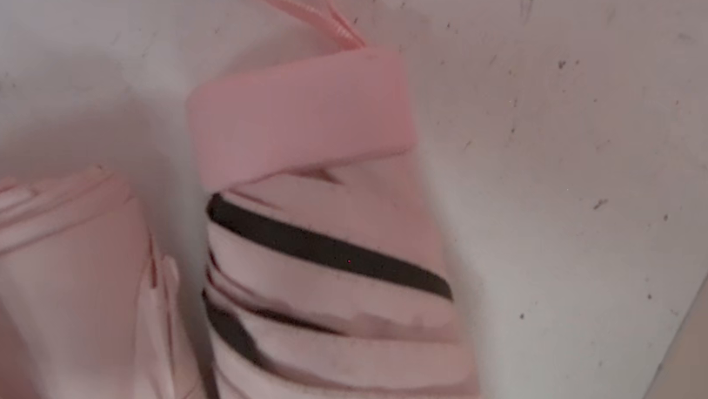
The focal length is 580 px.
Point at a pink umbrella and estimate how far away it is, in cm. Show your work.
Position in the image: (343, 357)
Edge pixels: (209, 315), (446, 279)
Apparent size = √((446 - 209)² + (315 - 279)²) = 240 px
True size ≈ 5.7 cm
Distance from the camera = focal length × true size / apparent size = 580 × 5.7 / 240 = 13.8 cm
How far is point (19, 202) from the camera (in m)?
0.12
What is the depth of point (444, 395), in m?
0.13
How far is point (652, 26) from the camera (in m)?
0.17
